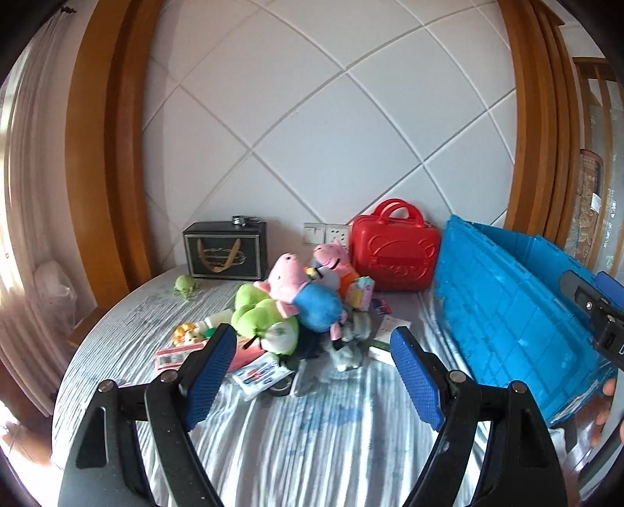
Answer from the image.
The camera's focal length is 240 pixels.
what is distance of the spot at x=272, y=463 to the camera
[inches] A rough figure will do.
~11 in.
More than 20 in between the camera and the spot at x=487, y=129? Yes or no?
Yes.
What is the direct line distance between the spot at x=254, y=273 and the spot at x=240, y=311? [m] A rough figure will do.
~0.32 m.
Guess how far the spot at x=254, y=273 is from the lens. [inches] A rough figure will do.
~31 in.
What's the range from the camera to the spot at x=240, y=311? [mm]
~490 mm.
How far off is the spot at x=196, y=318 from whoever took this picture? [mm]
~613 mm.
